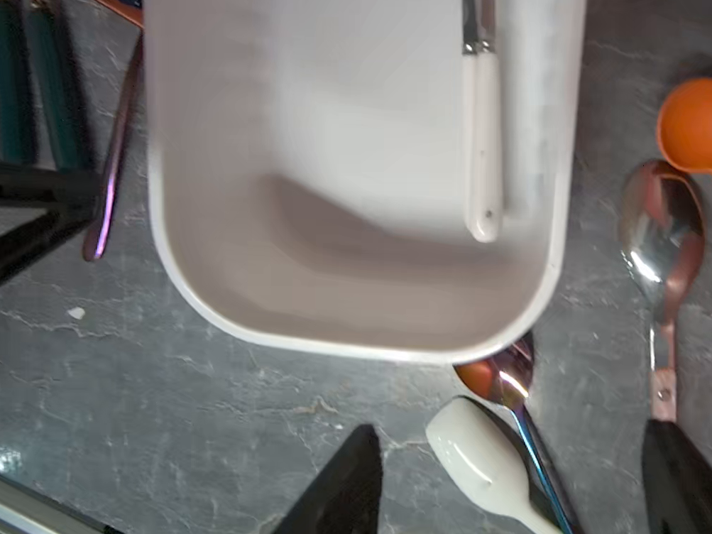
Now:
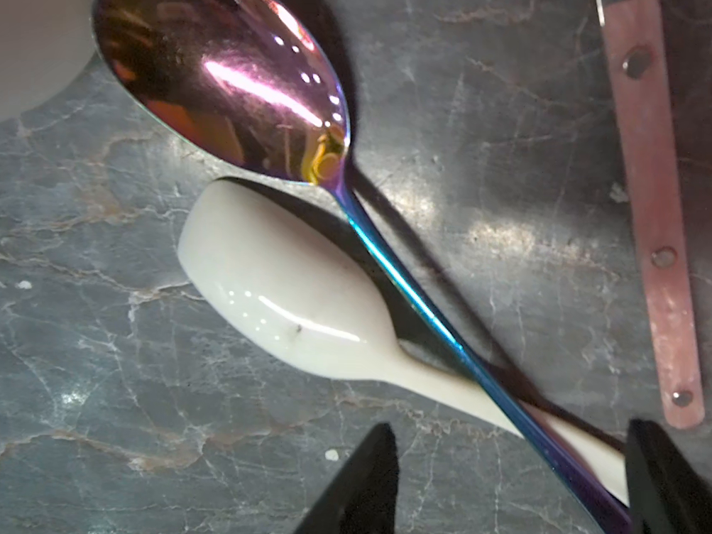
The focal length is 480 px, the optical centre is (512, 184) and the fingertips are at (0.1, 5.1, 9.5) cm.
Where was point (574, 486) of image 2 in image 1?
out of view
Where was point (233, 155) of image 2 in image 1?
[476, 387]
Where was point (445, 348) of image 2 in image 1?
[549, 507]
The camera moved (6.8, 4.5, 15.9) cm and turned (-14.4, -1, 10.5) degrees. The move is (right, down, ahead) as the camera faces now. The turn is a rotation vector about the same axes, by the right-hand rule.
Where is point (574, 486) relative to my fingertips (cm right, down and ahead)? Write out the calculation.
Same point in image 1: out of view, so can't triangulate
Depth ≈ 15.7 cm
Right of the camera ≈ 2.0 cm
Down from the camera ≈ 9.2 cm
From the fingertips = (right, down, depth) - fingertips = (2.0, 9.2, 15.7) - (0.1, 5.1, 9.5) = (1.9, 4.1, 6.2) cm
Between the fingers? no
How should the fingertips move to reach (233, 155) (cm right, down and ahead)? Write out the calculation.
Same point in image 1: (476, 387)
Lens distortion: small
Without the rotation = (476, 387) rotated by (14.4, 1, -10.5) degrees = (511, 259)
Shift in x = 511 - 233 = 278 px
Pixels from centre = 511 - 512 = -1 px
Depth = (focal length × move right - pixels from centre × move ahead) / shift = (480 × 6.8 - (-1) × 15.9) / 278 = (3264 - (-15.9)) / 278 = 3279.9 / 278 = 11.8 cm
Right of the camera = (x - centre x) × depth / focal length = (233 - 512) × 11.8 / 480 = -6.9 cm
Down from the camera = (y - centre y) × depth / focal length = (155 - 184) × 11.8 / 480 = -0.7 cm
From the fingertips = (right, down, depth) - fingertips = (-6.9, -0.7, 11.8) - (0.1, 5.1, 9.5) = (-7.0, -5.8, 2.3) cm
Between the fingers? no
